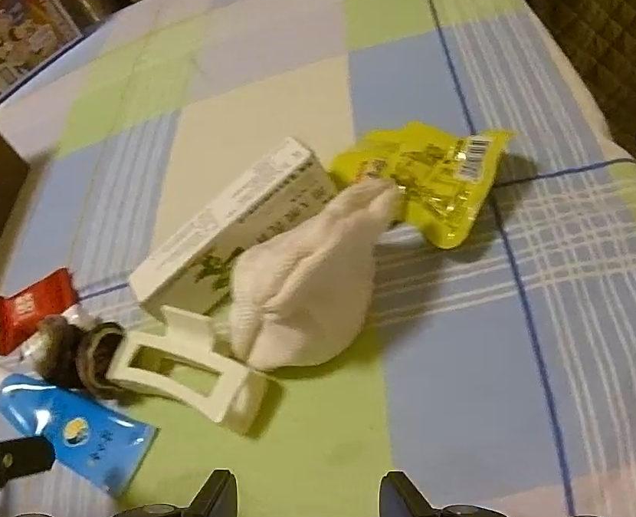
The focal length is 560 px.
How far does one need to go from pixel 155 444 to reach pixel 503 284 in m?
0.203

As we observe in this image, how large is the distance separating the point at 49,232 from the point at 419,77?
1.029 feet

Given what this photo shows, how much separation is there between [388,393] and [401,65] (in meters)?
0.256

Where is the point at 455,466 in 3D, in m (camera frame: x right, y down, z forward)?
(0.061, 0.090, 0.235)

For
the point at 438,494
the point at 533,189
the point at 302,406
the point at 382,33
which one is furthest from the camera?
the point at 382,33

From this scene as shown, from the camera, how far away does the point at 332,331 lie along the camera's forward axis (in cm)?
27.2

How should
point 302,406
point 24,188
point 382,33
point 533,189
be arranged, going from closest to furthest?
1. point 302,406
2. point 533,189
3. point 382,33
4. point 24,188

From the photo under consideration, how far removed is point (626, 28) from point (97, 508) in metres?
0.749

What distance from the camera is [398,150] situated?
1.114ft

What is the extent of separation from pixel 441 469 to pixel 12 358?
313 millimetres

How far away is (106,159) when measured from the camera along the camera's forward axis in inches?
18.37

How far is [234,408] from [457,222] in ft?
0.486

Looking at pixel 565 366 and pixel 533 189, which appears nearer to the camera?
pixel 565 366

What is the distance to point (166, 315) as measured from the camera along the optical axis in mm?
298

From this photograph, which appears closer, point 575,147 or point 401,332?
point 401,332

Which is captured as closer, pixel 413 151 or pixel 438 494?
pixel 438 494

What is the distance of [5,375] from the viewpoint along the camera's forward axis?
329 millimetres

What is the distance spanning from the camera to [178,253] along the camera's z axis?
312 mm

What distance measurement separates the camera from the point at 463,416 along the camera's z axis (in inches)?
9.78

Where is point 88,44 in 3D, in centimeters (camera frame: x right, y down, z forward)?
(-27.9, -27.4, 64.0)

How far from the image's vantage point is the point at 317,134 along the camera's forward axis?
15.51 inches

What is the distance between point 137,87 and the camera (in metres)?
0.521

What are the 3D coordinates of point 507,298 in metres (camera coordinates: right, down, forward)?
(0.095, 0.018, 0.277)
